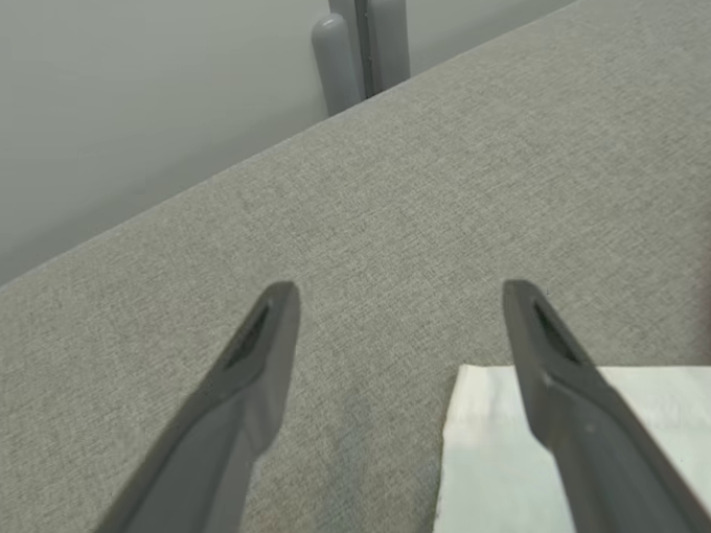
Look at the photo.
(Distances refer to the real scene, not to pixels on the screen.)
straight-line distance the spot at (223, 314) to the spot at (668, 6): 323 millimeters
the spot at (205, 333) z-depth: 216 millimeters
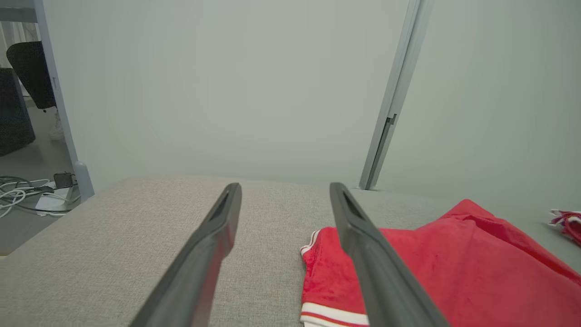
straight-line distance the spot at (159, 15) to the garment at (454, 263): 779 millimeters
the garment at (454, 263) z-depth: 242 millimeters
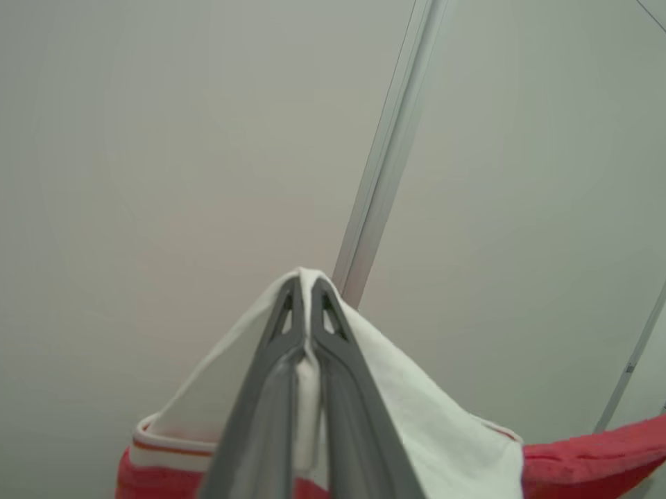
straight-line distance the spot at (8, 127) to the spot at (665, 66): 1163 millimeters
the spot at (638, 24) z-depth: 668 millimeters
